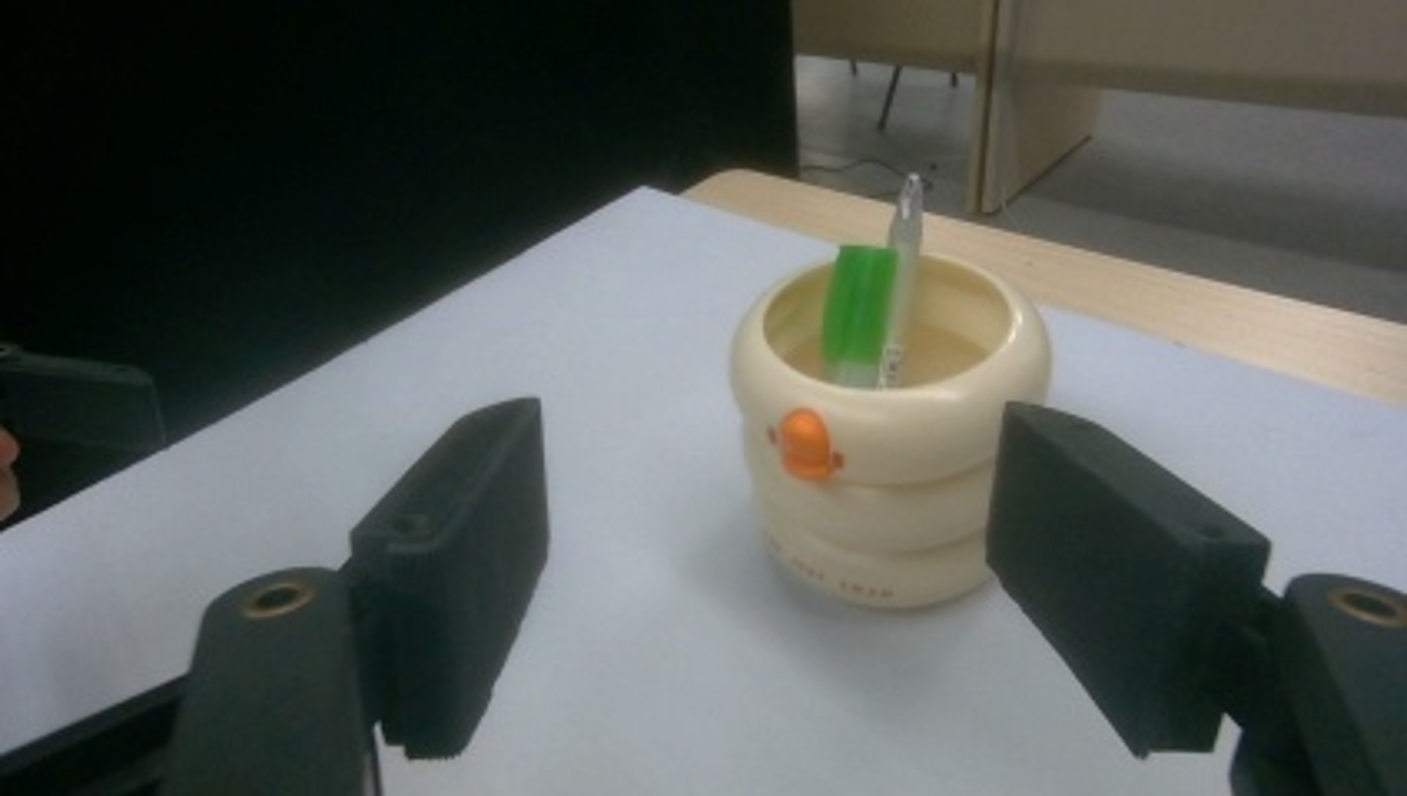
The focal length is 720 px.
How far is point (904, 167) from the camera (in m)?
2.027
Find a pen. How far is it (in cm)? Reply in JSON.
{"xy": [907, 227], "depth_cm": 25.0}
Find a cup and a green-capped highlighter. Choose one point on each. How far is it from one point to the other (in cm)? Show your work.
Cup: pixel (871, 459), depth ≈ 20.5 cm
Green-capped highlighter: pixel (867, 263), depth ≈ 24.0 cm
Gap across the image ≈ 6.3 cm
Depth gap = 24.0 - 20.5 = 3.5 cm
Straight-line distance = sqrt(gap across the image^2 + depth gap^2) = sqrt(6.3^2 + 3.5^2) = 7.2 cm
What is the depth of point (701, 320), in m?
0.425
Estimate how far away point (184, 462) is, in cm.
40.1
